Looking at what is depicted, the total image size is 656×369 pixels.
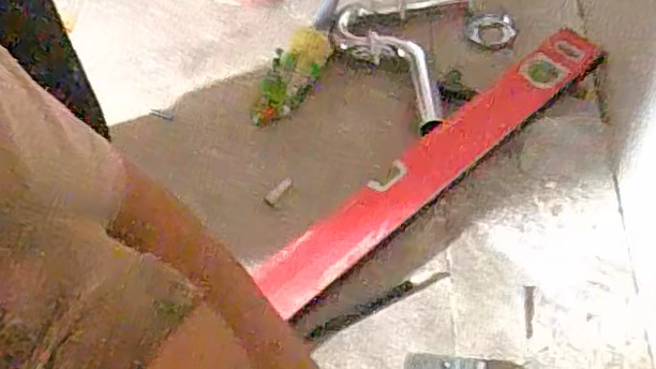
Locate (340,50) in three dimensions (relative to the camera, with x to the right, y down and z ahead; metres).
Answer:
(0.015, -0.163, 0.800)

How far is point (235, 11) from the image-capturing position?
0.895m

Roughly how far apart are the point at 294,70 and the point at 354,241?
0.262m

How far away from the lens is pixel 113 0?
3.297 ft

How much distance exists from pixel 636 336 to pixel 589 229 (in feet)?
0.387

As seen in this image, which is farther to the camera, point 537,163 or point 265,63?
point 265,63

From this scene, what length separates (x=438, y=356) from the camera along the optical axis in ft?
1.886

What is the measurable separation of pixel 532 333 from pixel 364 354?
15.2cm

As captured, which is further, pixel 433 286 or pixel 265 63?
pixel 265 63

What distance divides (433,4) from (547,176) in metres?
0.295

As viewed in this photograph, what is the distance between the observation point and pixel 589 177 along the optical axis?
2.176 feet

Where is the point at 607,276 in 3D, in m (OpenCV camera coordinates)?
(0.263, 0.087, 0.600)

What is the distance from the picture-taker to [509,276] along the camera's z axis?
61.7cm

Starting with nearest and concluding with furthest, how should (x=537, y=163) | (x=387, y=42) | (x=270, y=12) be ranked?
1. (x=537, y=163)
2. (x=387, y=42)
3. (x=270, y=12)

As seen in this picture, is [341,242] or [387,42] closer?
[341,242]

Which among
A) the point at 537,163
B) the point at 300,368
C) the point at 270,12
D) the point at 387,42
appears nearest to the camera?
the point at 300,368

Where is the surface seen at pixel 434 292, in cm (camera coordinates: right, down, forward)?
(10.1, 10.2, 61.4)

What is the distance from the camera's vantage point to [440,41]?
84.3 centimetres

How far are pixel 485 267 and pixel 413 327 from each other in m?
0.093

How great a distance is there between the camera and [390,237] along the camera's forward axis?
624 mm

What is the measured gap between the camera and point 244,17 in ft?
2.900

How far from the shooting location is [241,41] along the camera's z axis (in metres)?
0.873

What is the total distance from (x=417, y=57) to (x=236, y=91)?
22.0 cm
